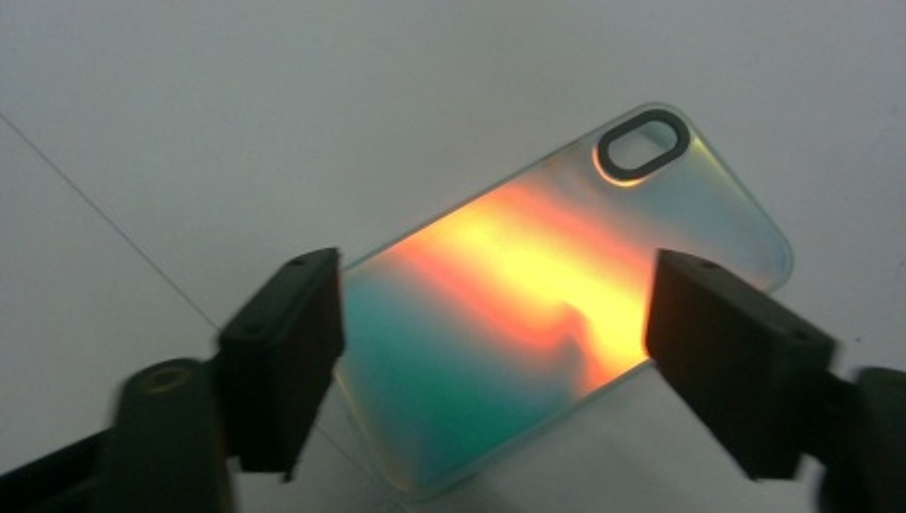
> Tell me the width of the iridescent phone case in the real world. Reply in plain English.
About 3.0 inches, judging by the image.
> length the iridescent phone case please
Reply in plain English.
Maybe 6.0 inches.
